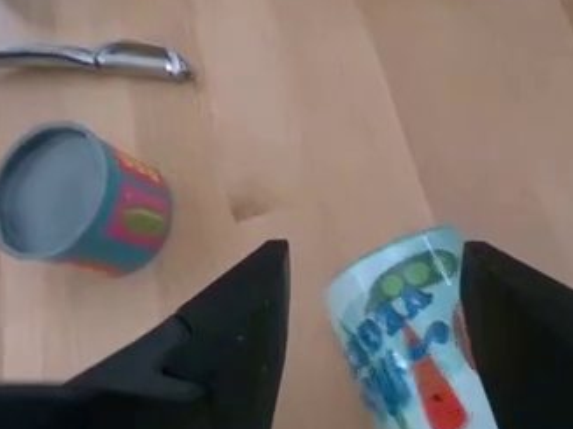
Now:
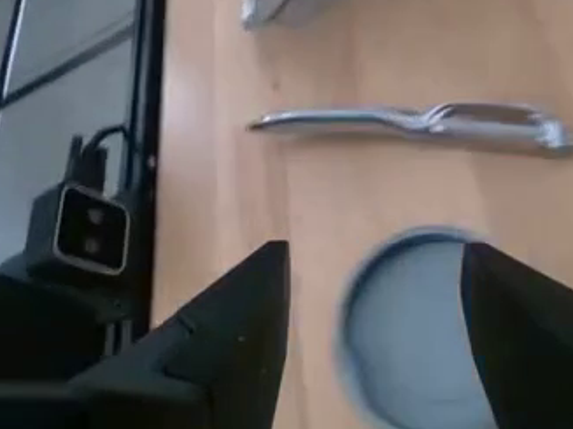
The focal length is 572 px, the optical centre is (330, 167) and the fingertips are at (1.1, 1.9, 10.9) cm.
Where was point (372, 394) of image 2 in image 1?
[12, 239]
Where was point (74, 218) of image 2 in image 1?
out of view
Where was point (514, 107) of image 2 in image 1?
[155, 45]
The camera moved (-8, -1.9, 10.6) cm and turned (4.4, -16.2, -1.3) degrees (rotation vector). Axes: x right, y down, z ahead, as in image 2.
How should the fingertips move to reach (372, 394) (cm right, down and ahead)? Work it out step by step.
In image 1: (12, 239)
Lens distortion: small
Corrected for the turn = (12, 239) rotated by (-4.4, 16.2, 1.3) degrees = (195, 270)
Disparity in x = 195 − 372 = -177 px
Pixels from centre = 195 − 330 = -135 px
Depth = (focal length × move right − pixels from centre × move ahead) ÷ disparity = (572 × (-8) − (-135) × 10.6) ÷ (-177) = (-4576 − (-1431)) ÷ (-177) = -3145 ÷ (-177) = 17.8 cm
Right of the camera = (x − centre x) × depth ÷ focal length = (372 − 330) × 17.8 ÷ 572 = 1.3 cm
Down from the camera = (y − centre y) × depth ÷ focal length = (394 − 167) × 17.8 ÷ 572 = 7.1 cm
From the fingertips = (right, down, depth) − fingertips = (1.3, 7.1, 17.8) − (1.1, 1.9, 10.9) = (0.2, 5.2, 6.9) cm
Would closing now pinch that exact spot? no
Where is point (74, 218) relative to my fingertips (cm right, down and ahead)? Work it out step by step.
In image 1: out of view, so can't triangulate
Depth by eye ≈ 29.4 cm
Right of the camera = (x − centre x) × depth ÷ focal length = (74 − 330) × 29.4 ÷ 572 = -13.2 cm
Down from the camera = (y − centre y) × depth ÷ focal length = (218 − 167) × 29.4 ÷ 572 = 2.6 cm
From the fingertips = (right, down, depth) − fingertips = (-13.2, 2.6, 29.4) − (1.1, 1.9, 10.9) = (-14.3, 0.7, 18.5) cm
Would closing now pinch that exact spot? no
